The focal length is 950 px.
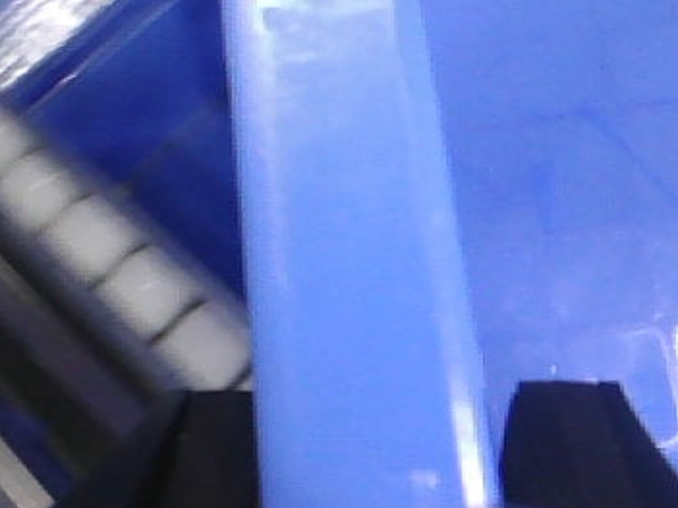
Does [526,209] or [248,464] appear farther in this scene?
[526,209]

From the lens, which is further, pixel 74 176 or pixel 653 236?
pixel 74 176

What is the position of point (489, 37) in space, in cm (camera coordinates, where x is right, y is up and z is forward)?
(4.7, 6.7, 29.1)

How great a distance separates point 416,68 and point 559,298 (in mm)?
184

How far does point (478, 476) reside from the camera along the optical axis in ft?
0.349

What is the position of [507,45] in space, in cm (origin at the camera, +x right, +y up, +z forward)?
(5.1, 6.4, 28.6)

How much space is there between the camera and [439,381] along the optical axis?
0.110m

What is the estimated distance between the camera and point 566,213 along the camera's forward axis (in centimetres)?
27.5

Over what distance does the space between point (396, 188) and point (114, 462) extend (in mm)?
40

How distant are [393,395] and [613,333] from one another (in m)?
0.171

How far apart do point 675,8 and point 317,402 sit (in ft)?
0.724

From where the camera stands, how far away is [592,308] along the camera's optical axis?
0.873 feet

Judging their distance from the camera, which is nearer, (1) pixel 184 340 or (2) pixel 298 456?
(2) pixel 298 456

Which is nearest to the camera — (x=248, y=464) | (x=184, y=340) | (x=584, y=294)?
(x=248, y=464)

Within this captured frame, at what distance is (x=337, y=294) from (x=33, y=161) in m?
0.372

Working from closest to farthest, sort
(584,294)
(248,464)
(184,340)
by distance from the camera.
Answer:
(248,464), (584,294), (184,340)

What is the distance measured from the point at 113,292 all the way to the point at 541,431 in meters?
0.329

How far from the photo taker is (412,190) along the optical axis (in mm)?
95

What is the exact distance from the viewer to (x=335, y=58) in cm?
10.1

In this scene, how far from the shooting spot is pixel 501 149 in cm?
28.5

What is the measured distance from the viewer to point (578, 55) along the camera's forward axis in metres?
0.280

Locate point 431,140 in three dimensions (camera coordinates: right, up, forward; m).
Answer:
(0.010, 0.012, 0.098)

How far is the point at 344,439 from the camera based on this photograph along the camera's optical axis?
4.19 inches
